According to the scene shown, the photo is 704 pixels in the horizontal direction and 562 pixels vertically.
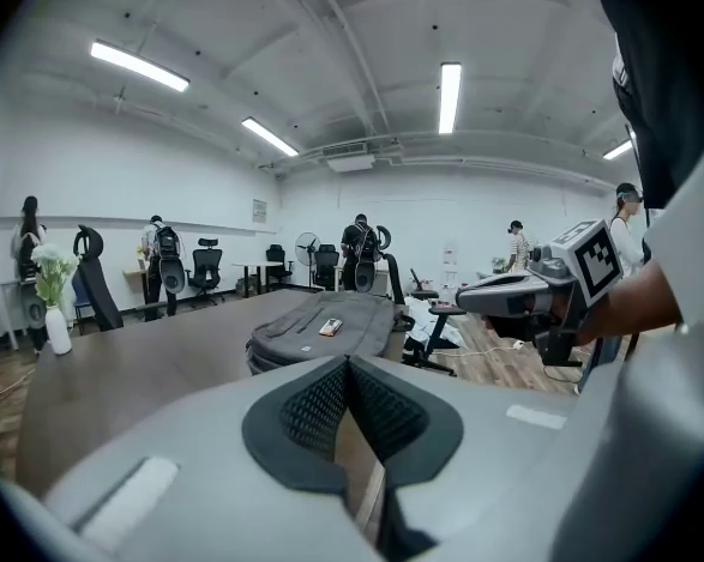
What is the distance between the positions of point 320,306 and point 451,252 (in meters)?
3.287

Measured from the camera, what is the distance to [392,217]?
3.484 meters

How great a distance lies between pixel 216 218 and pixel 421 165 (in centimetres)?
424.5

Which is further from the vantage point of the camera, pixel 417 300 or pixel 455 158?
pixel 455 158

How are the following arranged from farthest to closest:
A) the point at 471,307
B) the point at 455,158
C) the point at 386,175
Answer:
1. the point at 386,175
2. the point at 455,158
3. the point at 471,307

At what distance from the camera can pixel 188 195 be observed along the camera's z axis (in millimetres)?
2303

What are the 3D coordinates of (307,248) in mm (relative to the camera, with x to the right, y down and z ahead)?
(-985, -718, 3897)

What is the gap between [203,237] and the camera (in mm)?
2764

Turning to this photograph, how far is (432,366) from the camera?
4.093ft

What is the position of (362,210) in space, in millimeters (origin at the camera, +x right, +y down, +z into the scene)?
(239, -1516, 3700)

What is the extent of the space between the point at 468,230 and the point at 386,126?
96.06 inches

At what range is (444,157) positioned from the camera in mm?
2567

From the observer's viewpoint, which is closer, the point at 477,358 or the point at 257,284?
the point at 477,358

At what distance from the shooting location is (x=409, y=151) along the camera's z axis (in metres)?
2.844

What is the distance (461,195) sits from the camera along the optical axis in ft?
9.735

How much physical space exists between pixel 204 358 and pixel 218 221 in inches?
148.20

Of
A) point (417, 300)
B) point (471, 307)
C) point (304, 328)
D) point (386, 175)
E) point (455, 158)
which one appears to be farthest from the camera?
point (386, 175)

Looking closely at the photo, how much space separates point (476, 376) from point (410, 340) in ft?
2.631

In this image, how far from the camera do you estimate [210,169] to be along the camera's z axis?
252.8 centimetres

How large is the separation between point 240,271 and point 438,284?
4177mm

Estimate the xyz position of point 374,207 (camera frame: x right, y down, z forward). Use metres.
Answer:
(0.485, -1.527, 3.592)

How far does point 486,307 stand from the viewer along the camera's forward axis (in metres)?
0.178

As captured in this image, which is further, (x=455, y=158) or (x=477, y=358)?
(x=455, y=158)
